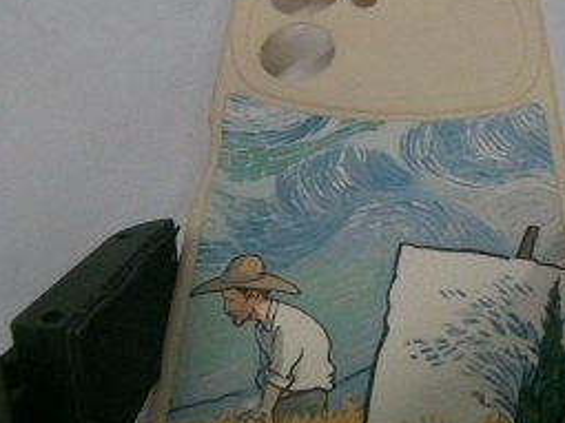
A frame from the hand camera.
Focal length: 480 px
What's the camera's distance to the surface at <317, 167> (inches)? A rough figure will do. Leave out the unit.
4
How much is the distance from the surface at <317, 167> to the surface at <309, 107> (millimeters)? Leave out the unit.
15
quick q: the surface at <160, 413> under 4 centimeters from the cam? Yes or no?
no
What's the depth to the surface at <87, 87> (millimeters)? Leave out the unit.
135
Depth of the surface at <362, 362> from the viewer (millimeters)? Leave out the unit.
73
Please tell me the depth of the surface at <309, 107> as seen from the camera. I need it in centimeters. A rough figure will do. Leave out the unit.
10
